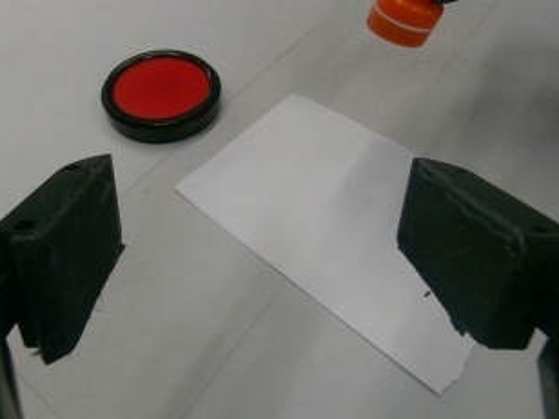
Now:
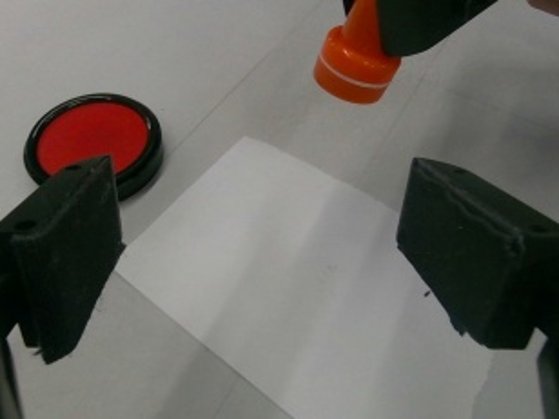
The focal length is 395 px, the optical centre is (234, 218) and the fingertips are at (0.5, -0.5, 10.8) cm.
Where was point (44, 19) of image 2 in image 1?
out of view
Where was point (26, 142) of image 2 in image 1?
[103, 86]
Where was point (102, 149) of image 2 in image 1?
[167, 99]
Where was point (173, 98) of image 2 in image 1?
[231, 59]
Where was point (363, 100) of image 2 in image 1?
[409, 43]
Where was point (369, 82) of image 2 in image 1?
[415, 26]
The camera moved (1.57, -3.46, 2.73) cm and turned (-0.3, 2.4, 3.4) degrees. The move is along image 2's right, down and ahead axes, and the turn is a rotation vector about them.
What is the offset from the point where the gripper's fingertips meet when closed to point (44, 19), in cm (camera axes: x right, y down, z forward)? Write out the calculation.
Match in image 1: out of view, so can't triangulate
Estimated depth ≈ 28.0 cm
Right of the camera ≈ -13.6 cm
Down from the camera ≈ -14.3 cm
From the fingertips = (right, down, depth) - fingertips = (-13.6, -14.3, 28.0) - (0.5, -0.5, 10.8) = (-14.1, -13.8, 17.2) cm
Between the fingers? no
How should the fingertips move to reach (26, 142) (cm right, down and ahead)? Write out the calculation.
Match in image 1: (103, 86)
Lens distortion: small
With the camera's turn undone = (103, 86) rotated by (0.3, -2.4, -3.4) degrees = (76, 90)
Disparity in y = 90 - 142 = -52 px
Pixels from centre = 90 - 218 = -128 px
Depth = (focal length * move down - pixels from centre * move ahead) / disparity = (395 * (-3.46) - (-128) * 2.73) / (-52) = (-1366.7 - (-349.44)) / (-52) = -1017.26 / (-52) = 19.6 cm
Right of the camera = (x - centre x) * depth / focal length = (26 - 234) * 19.6 / 395 = -10.3 cm
Down from the camera = (y - centre y) * depth / focal length = (142 - 218) * 19.6 / 395 = -3.8 cm
From the fingertips = (right, down, depth) - fingertips = (-10.3, -3.8, 19.6) - (0.5, -0.5, 10.8) = (-10.8, -3.3, 8.8) cm
Between the fingers? no
